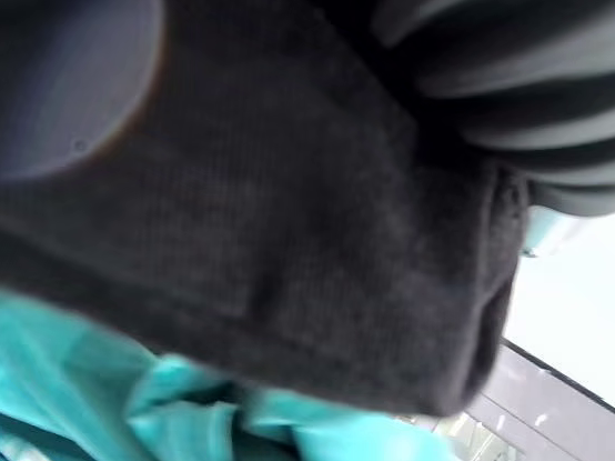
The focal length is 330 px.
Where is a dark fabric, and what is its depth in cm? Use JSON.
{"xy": [271, 226], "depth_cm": 6.7}
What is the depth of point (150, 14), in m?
0.059
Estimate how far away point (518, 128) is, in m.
0.066
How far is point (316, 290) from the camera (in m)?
0.068
